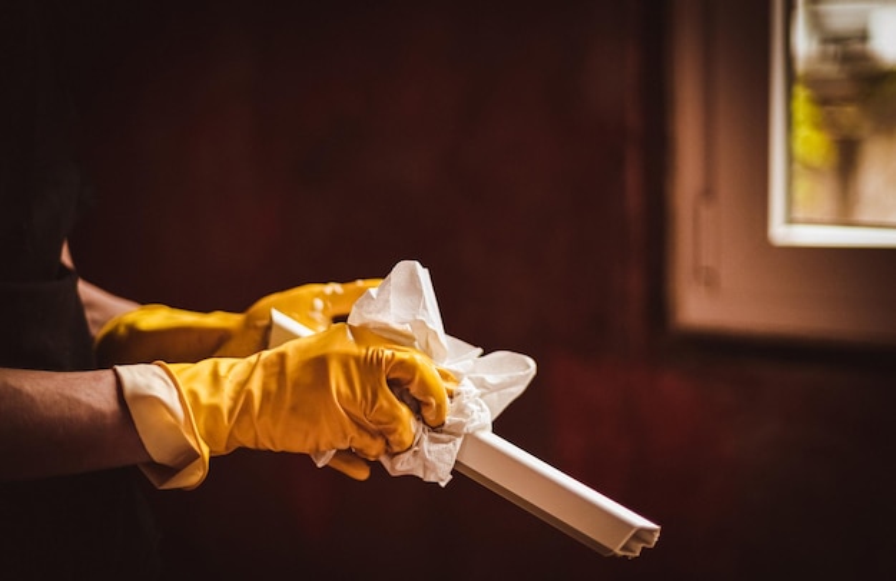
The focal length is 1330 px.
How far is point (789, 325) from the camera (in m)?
1.42
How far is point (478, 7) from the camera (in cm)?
154.0
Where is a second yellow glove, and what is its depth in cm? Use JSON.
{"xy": [315, 398], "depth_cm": 99.1}
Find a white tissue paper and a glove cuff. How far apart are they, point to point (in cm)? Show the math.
White tissue paper: pixel (428, 335), depth ≈ 104.2 cm
Glove cuff: pixel (163, 427), depth ≈ 96.0 cm
Difference across the image ≈ 20.1 cm
Depth difference = 104.2 - 96.0 = 8.2 cm
Total distance = √(difference across the image² + depth difference²) = √(20.1² + 8.2²) = 21.7 cm
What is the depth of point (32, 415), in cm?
94.2
